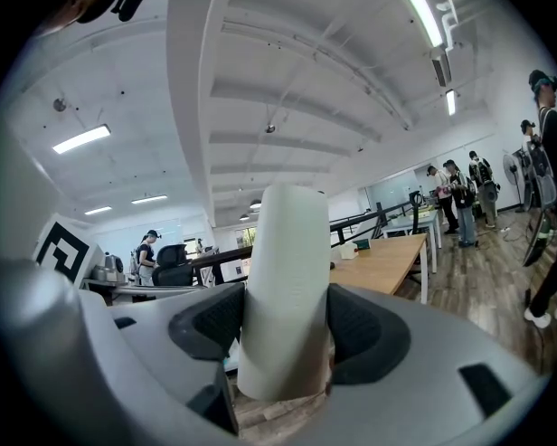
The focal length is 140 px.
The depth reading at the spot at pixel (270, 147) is 4.0 m.
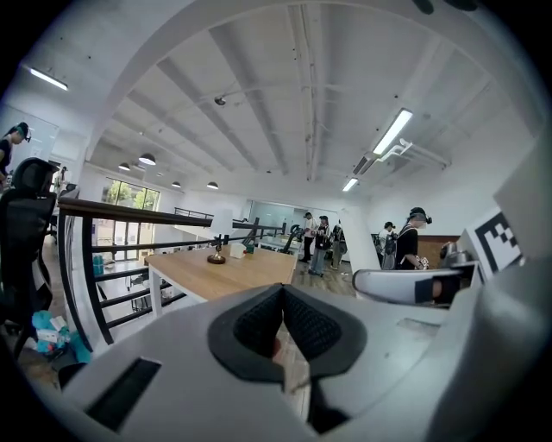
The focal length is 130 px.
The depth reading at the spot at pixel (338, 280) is 3.0 m.
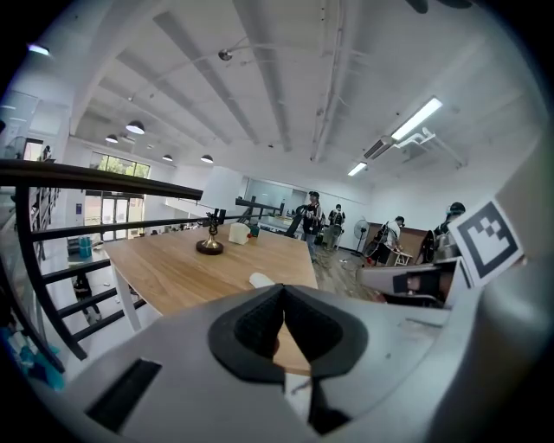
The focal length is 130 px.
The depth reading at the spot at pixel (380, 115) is 1.9 m.
